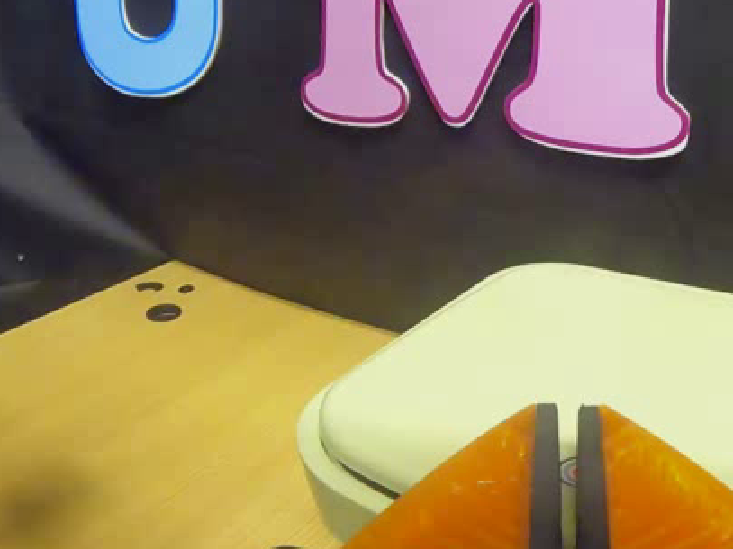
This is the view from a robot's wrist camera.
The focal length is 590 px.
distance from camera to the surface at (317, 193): 62.2 centimetres
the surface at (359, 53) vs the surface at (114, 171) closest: The surface at (359, 53)
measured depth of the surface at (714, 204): 39.1 centimetres
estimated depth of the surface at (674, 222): 42.1 centimetres
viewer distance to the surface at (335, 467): 19.2 centimetres
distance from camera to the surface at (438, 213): 55.0 centimetres
